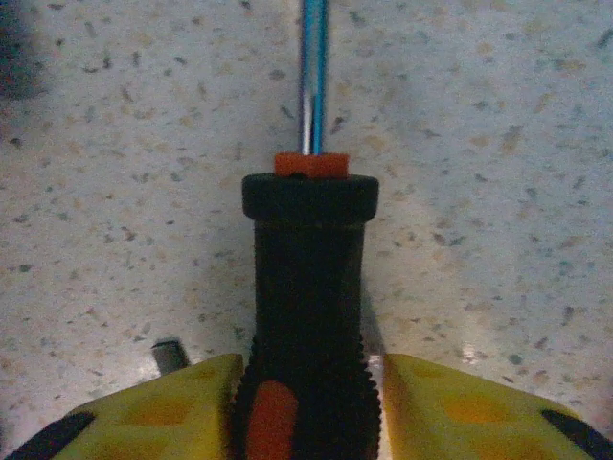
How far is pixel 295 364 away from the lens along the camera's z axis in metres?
0.069

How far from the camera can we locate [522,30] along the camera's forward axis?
0.230 ft

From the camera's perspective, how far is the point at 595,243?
0.262 feet

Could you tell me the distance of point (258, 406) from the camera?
0.071 m

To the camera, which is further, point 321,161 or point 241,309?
point 241,309

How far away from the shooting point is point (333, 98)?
7.6 cm

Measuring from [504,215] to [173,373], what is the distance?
0.078m

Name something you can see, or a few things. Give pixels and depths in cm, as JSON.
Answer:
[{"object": "screwdriver", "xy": [306, 249], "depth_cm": 6.4}]

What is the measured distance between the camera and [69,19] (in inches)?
3.00

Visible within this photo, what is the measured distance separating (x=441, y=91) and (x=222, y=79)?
0.145 ft

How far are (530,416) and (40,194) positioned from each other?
0.110 meters

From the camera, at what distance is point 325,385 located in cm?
7.0

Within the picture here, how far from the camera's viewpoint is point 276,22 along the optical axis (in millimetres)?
73

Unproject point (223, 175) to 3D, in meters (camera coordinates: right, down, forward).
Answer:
(-0.019, -0.013, 0.083)

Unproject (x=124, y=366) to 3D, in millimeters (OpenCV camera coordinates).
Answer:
(-49, 35, 99)

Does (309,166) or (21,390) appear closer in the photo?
(309,166)

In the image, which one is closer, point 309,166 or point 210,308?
point 309,166
